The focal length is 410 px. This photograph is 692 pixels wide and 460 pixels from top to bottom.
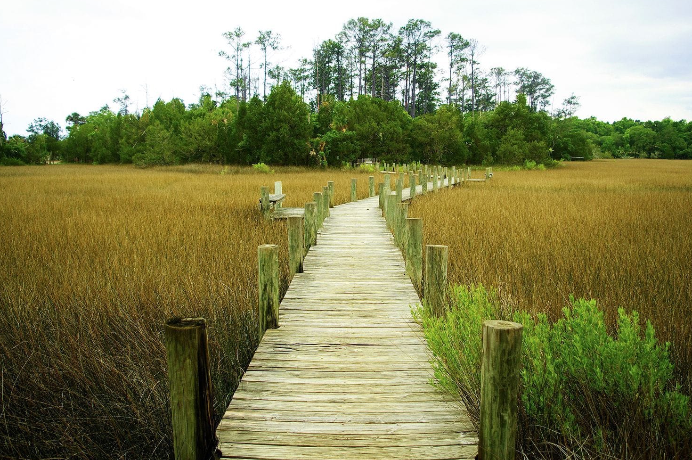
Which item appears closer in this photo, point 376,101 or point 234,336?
point 234,336

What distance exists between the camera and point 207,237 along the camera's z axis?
7884mm

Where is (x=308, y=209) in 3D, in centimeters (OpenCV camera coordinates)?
(-62, -35, 681)

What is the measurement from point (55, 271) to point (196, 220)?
13.6 ft

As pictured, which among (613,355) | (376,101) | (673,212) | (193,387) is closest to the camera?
(193,387)

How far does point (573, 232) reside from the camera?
8122mm

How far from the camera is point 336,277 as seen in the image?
222 inches

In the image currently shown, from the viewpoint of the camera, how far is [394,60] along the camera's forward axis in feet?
165

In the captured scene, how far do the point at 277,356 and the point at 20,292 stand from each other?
3.26 m

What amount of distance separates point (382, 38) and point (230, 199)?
41479 millimetres

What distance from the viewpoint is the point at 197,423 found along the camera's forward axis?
2.14m

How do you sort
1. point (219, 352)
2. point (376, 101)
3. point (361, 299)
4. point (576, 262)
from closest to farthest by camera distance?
point (219, 352) → point (361, 299) → point (576, 262) → point (376, 101)

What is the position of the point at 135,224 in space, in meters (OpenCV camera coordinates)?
(-4.58, -0.12, 9.06)

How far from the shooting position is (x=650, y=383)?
7.31 feet

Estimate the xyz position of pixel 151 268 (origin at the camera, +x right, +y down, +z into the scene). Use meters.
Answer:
(-2.70, 0.53, 5.78)

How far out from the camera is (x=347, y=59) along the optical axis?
171 ft

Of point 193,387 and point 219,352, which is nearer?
point 193,387

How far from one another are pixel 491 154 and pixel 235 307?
41950mm

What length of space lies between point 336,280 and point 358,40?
4858cm

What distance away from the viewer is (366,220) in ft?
33.0

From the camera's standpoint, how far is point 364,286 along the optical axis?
524 centimetres

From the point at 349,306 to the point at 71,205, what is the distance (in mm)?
11582

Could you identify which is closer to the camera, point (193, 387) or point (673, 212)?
point (193, 387)
